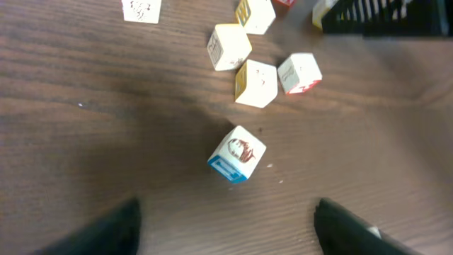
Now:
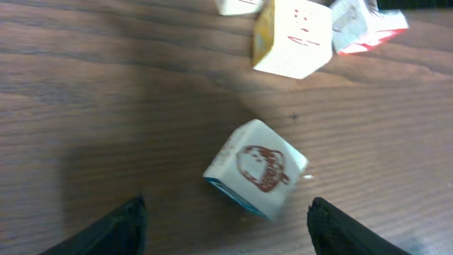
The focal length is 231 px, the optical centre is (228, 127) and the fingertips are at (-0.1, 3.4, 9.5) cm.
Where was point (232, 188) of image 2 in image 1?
[226, 159]
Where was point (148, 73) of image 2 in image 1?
[174, 103]
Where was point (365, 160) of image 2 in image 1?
[305, 158]
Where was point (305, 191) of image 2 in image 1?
[268, 174]
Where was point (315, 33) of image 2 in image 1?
[268, 81]
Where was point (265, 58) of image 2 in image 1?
[241, 95]
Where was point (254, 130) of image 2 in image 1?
[237, 131]
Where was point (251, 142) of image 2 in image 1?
[235, 137]
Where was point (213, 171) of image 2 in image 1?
[214, 154]
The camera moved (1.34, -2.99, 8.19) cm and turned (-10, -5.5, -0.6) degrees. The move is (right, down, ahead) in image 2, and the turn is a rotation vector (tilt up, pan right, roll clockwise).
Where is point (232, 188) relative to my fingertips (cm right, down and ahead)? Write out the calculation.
Same point in image 1: (226, 159)
Lens distortion: small
With the camera's turn undone = (226, 159) rotated by (10, 5.5, 0.6) degrees = (248, 119)
Disparity in y = 119 - 188 = -69 px
Pixels from centre = 119 - 127 = -8 px
Depth = (focal length × move down - pixels from centre × move ahead) / disparity = (231 × (-2.99) - (-8) × 8.19) / (-69) = (-690.69 - (-65.52)) / (-69) = -625.17 / (-69) = 9.1 cm
Right of the camera = (x - centre x) × depth / focal length = (232 - 228) × 9.1 / 231 = 0.2 cm
Down from the camera = (y - centre y) × depth / focal length = (188 - 127) × 9.1 / 231 = 2.4 cm
Offset = (right, down, depth) - fingertips = (0.2, 2.4, 9.1) - (-0.1, 3.4, 9.5) = (0.3, -1.0, -0.4) cm
Between the fingers? maybe
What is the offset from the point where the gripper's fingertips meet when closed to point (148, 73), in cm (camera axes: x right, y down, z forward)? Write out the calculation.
Same point in image 1: (174, 103)
Lens distortion: small
With the camera's turn undone = (174, 103) rotated by (10, 5.5, 0.6) degrees = (196, 61)
Disparity in x = 196 - 148 = 48 px
Pixels from centre = 196 - 228 = -32 px
Depth = (focal length × move right - pixels from centre × move ahead) / disparity = (231 × 1.34 - (-32) × 8.19) / 48 = (309.54 - (-262.08)) / 48 = 571.62 / 48 = 11.9 cm
Right of the camera = (x - centre x) × depth / focal length = (148 - 228) × 11.9 / 231 = -4.1 cm
Down from the camera = (y - centre y) × depth / focal length = (73 - 127) × 11.9 / 231 = -2.8 cm
Offset = (right, down, depth) - fingertips = (-4.1, -2.8, 11.9) - (-0.1, 3.4, 9.5) = (-4.0, -6.2, 2.4) cm
Between the fingers? no
